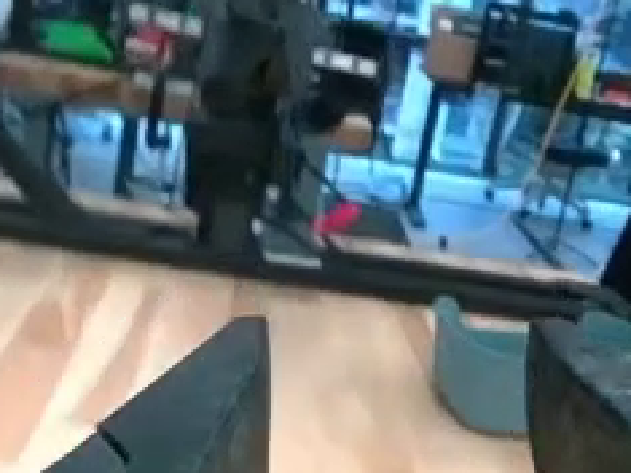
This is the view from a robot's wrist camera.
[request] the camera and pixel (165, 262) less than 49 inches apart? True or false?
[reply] true
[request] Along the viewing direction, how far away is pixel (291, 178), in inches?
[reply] 29.1 inches
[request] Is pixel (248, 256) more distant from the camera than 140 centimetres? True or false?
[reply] false
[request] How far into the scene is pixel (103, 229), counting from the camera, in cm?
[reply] 77.1 centimetres
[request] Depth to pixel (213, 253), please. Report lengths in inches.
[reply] 30.0 inches
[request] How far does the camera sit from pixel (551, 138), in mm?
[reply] 4027 millimetres
